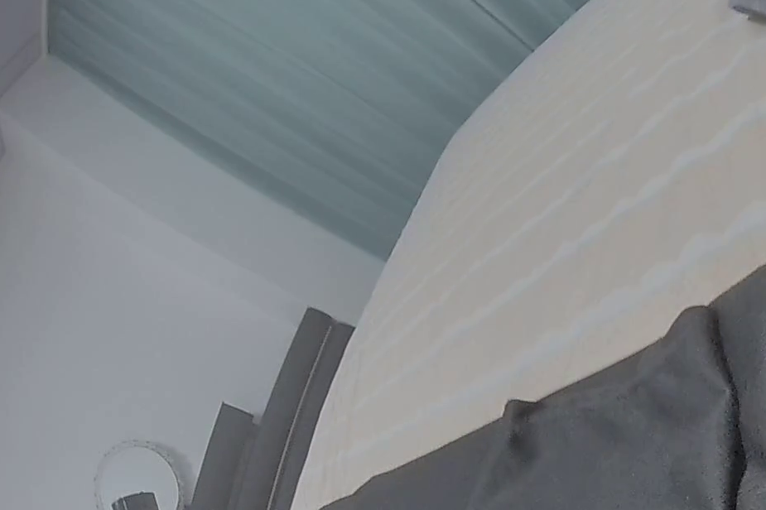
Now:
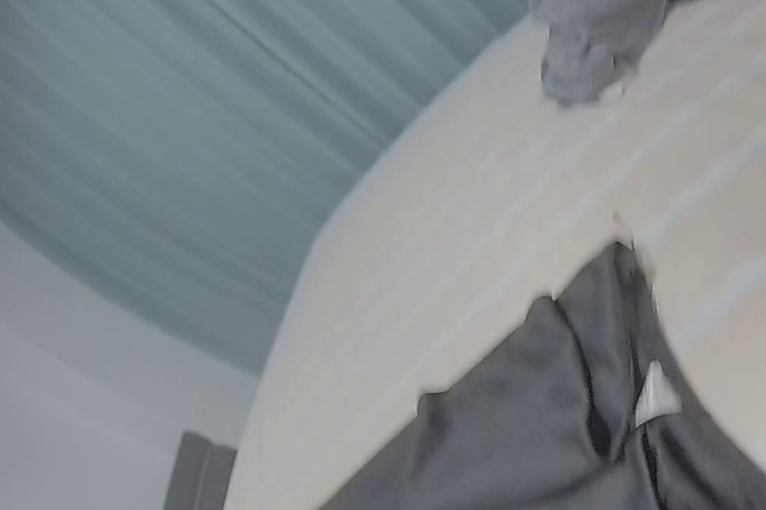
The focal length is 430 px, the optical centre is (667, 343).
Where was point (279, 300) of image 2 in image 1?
[415, 197]
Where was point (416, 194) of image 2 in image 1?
[553, 115]
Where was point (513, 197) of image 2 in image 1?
[676, 148]
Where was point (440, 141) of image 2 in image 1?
[588, 52]
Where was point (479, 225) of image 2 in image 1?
[624, 179]
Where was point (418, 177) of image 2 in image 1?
[558, 93]
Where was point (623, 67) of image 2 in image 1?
out of view
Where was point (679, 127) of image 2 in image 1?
out of view
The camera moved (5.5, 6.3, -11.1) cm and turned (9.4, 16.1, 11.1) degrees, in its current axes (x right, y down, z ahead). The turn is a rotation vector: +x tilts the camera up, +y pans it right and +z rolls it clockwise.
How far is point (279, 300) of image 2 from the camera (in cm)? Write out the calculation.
Same point in image 1: (415, 197)
Lens distortion: too large to triangulate
Depth ≈ 161.9 cm
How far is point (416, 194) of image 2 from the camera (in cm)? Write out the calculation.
Same point in image 1: (553, 115)
Lens distortion: too large to triangulate
Depth ≈ 59.1 cm
